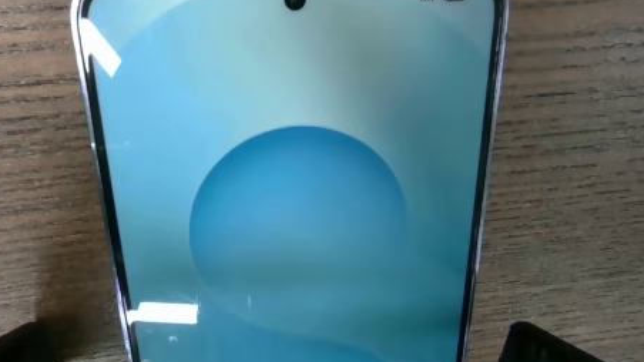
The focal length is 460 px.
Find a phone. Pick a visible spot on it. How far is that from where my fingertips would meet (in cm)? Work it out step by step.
Where the fingertips would meet: pixel (277, 346), depth ≈ 9.5 cm
Phone: pixel (291, 81), depth ≈ 8.3 cm
Ahead = object depth − fingertip depth = 8.3 − 9.5 = -1.2 cm
Right of the fingertips ≈ 0.3 cm
Down from the fingertips ≈ -5.2 cm
Distance = √(ahead² + right² + down²) = √((-1.2)² + 0.3² + (-5.2)²) = 5.3 cm
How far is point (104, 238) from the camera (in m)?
0.09
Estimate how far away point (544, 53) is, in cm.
8.8
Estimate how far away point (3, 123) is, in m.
0.08
